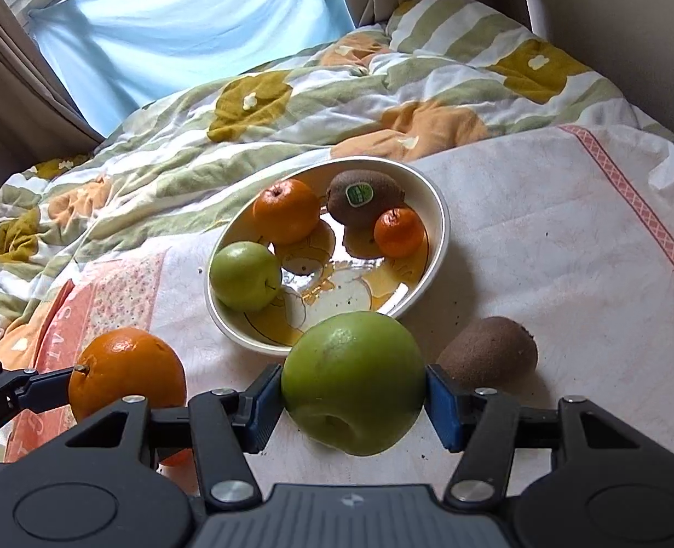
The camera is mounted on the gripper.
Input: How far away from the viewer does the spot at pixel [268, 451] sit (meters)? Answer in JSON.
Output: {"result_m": 0.250}
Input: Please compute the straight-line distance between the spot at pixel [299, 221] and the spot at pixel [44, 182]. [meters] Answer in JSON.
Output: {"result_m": 1.334}
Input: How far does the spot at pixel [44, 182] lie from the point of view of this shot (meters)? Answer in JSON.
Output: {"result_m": 1.153}
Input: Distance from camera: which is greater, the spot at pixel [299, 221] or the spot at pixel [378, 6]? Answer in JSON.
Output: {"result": "spot at pixel [378, 6]"}
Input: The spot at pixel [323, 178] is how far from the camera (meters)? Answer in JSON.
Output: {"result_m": 0.374}
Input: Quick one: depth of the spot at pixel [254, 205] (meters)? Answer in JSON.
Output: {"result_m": 0.344}
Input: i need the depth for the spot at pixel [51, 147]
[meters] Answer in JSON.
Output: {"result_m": 1.308}
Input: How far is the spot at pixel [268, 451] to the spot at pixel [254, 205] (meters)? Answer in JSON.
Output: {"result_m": 0.201}
